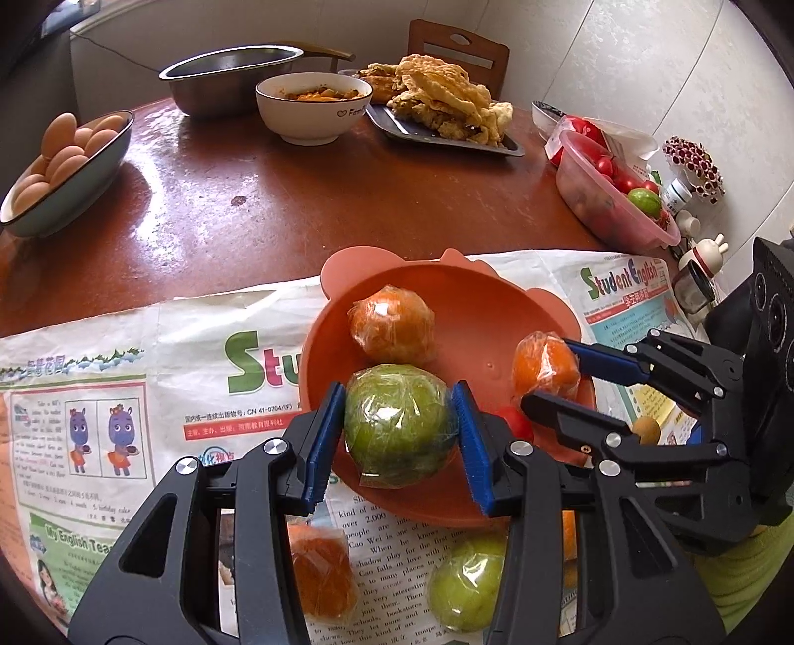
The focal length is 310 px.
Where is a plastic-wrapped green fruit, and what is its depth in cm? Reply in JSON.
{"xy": [398, 419], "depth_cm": 9.6}
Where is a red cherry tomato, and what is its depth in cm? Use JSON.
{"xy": [516, 419], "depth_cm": 13.1}
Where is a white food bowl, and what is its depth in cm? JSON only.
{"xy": [298, 122], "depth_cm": 21.6}
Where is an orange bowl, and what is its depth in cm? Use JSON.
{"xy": [484, 314], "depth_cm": 17.7}
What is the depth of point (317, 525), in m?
0.11
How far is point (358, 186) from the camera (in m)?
0.24
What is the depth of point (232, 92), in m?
0.23
